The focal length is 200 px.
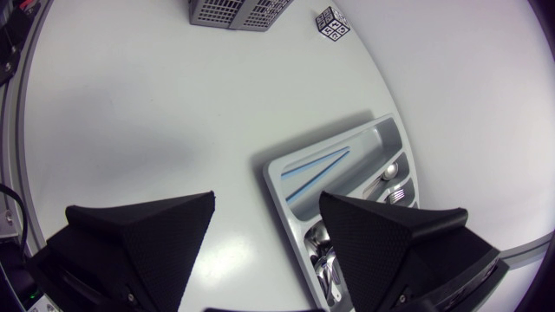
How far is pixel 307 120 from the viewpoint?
12.27 inches

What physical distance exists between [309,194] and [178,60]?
0.259m

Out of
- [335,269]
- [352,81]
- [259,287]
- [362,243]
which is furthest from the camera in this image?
[352,81]

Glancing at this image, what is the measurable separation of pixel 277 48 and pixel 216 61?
0.129 metres

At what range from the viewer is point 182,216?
7.3 centimetres

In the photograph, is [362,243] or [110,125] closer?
[362,243]

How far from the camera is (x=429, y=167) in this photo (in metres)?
0.541

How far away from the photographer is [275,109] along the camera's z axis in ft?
0.927

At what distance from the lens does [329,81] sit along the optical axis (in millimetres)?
380

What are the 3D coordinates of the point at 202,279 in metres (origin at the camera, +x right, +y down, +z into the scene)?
(-0.073, 0.146, 0.171)

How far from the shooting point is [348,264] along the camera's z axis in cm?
6.8

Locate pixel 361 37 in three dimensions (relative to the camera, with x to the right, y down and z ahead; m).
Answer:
(0.339, -0.401, 0.593)

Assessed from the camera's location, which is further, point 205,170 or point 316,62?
point 316,62

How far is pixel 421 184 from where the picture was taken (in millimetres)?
579

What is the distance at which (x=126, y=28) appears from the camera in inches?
7.41

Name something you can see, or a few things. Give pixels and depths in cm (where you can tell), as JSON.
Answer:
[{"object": "thin blue stick", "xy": [316, 159]}, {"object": "cube", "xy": [332, 24], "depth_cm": 40.1}]

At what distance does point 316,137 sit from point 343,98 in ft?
0.471

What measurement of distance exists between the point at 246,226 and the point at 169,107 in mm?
166
